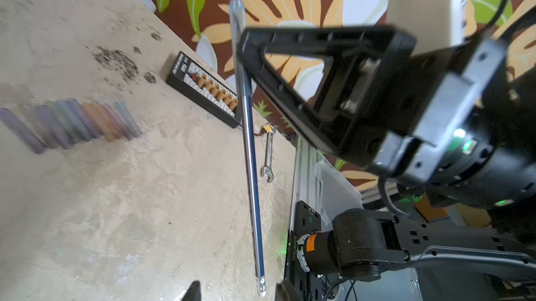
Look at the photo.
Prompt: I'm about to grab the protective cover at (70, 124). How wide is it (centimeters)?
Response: around 5.4cm

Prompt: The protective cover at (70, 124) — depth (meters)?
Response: around 0.232m

